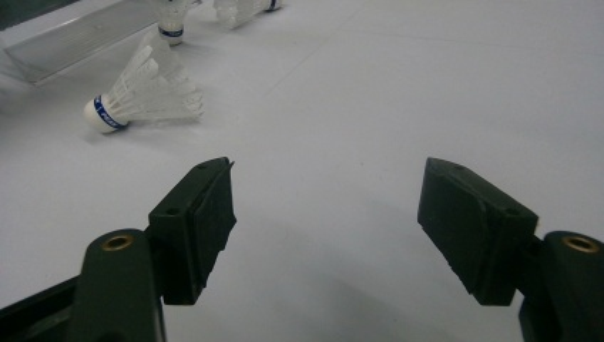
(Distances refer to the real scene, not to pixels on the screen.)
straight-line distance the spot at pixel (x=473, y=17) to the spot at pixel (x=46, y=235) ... 39 cm
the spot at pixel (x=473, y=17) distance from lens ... 31 cm
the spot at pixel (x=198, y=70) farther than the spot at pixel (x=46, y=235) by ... 12 cm
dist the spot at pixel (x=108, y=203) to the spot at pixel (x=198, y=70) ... 16 cm
